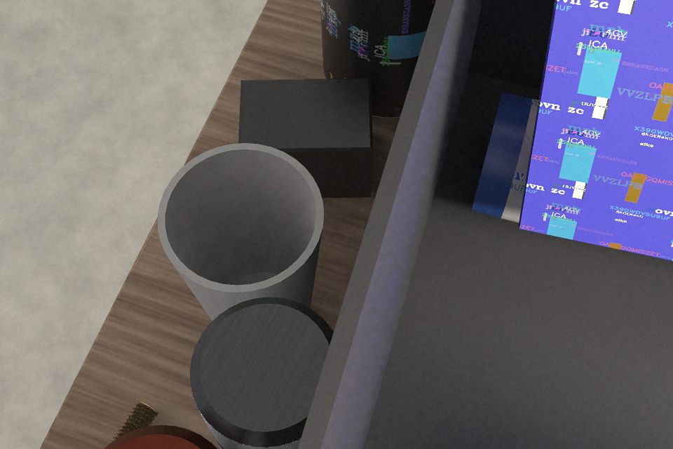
estimated depth of the cup at 242,226: 43.3 cm.
depth of the block at 315,128: 45.5 cm.
depth of the can at 259,372: 31.6 cm.
camera proximity the spot at 320,135 vs the spot at 43,52: The spot at 320,135.
the spot at 240,271 camera distance: 46.5 cm.
distance from camera to the spot at 296,447: 31.8 cm.
